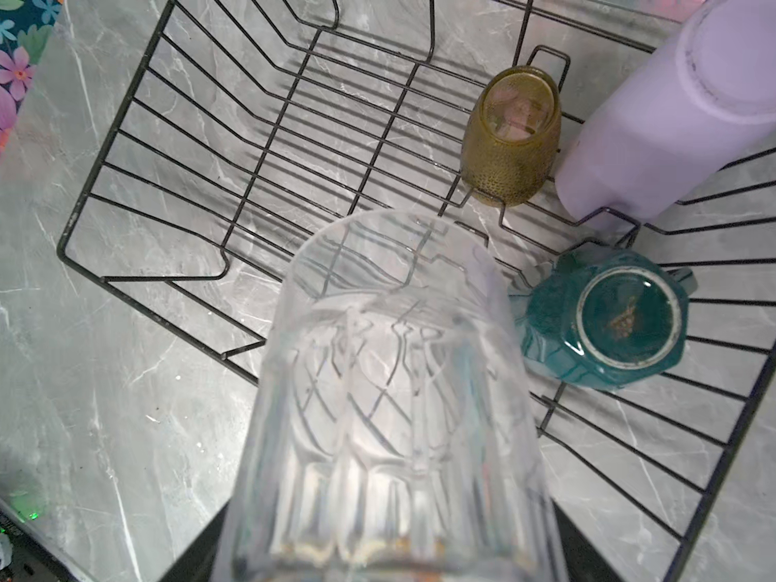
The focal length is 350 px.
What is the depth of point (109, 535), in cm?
37.5
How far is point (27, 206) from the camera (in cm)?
43.3
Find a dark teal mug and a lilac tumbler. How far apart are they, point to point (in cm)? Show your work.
Dark teal mug: at (608, 322), depth ≈ 16.9 cm
Lilac tumbler: at (702, 107), depth ≈ 15.5 cm
Difference in the image plane ≈ 9.8 cm
Depth difference = 16.9 - 15.5 = 1.4 cm
Total distance = √(difference in the image plane² + depth difference²) = √(9.8² + 1.4²) = 9.9 cm
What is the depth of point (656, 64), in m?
0.175
